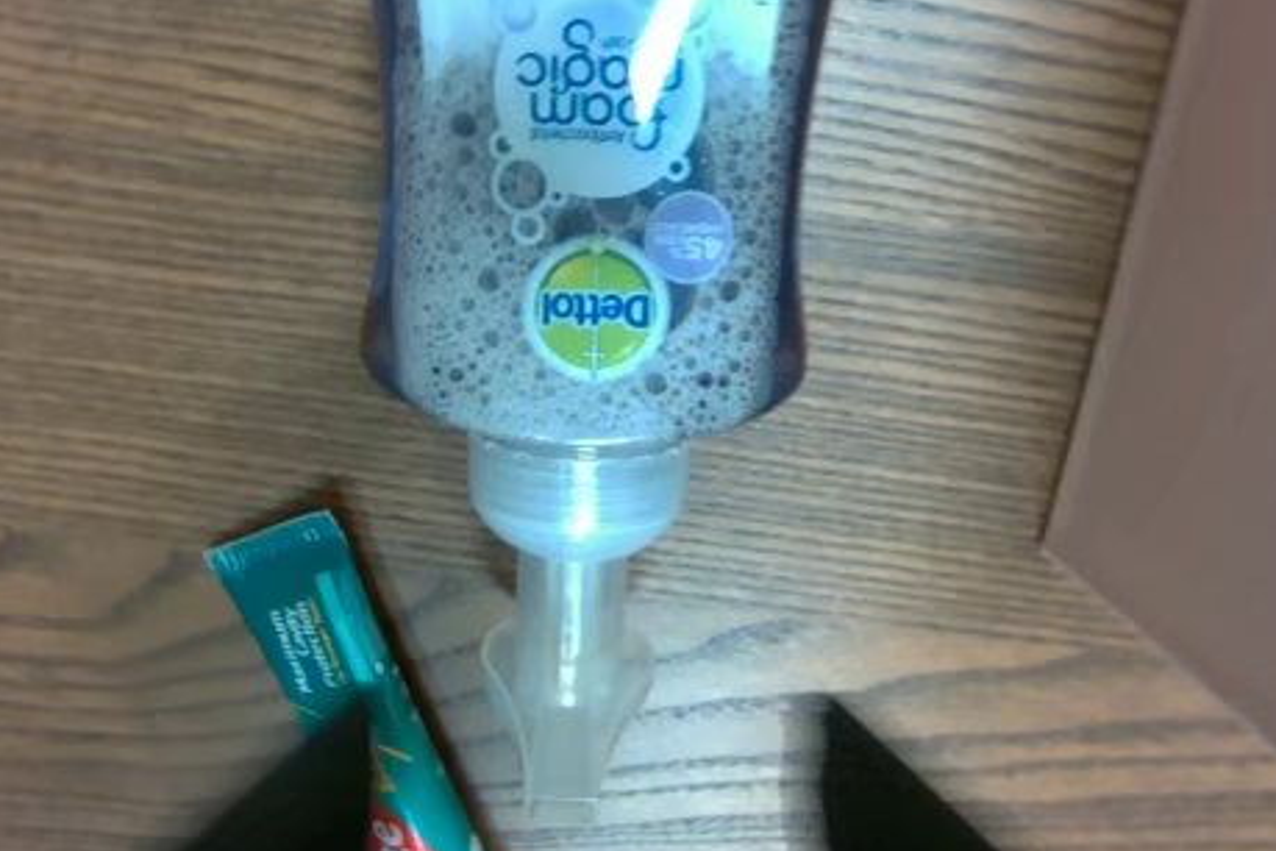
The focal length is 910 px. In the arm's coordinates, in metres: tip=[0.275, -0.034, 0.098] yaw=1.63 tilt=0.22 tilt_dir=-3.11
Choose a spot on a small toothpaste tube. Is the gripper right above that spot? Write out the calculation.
Small toothpaste tube: pixel (287, 574)
Spot straight below the gripper: (596, 516)
Error right in the image ~ -0.069 m
Error up in the image ~ -0.028 m
Image right, in the arm's axes = (cos(yaw), sin(yaw)) = (cos(1.63), sin(1.63)) = (-0.059, 0.998)
Image up, in the arm's axes = (-sin(yaw), cos(yaw)) = (-0.998, -0.059)
Move = error right * image right + error up * image up = -0.069 * (-0.059, 0.998) + (-0.028) * (-0.998, -0.059) = (0.032, -0.067) m
Goal = tip + move = (0.275, -0.034) + (0.032, -0.067) = (0.307, -0.101) m
Length of the move = sqrt(0.032**2 + (-0.067)**2) = 0.074 m
Lined up (within 0.02 m)? 0.074 >= 0.02, so no
